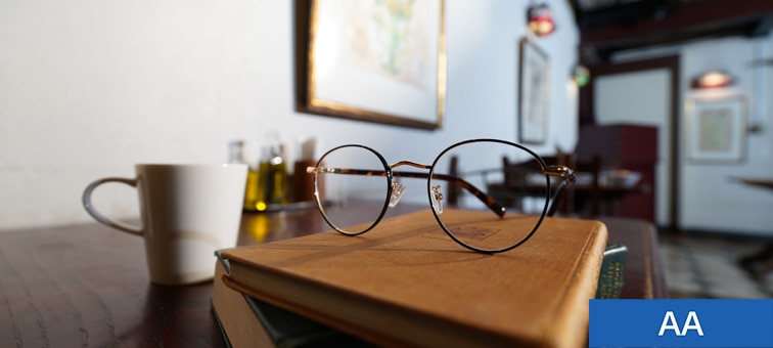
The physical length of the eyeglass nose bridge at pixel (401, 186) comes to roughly 2.4 centimeters.
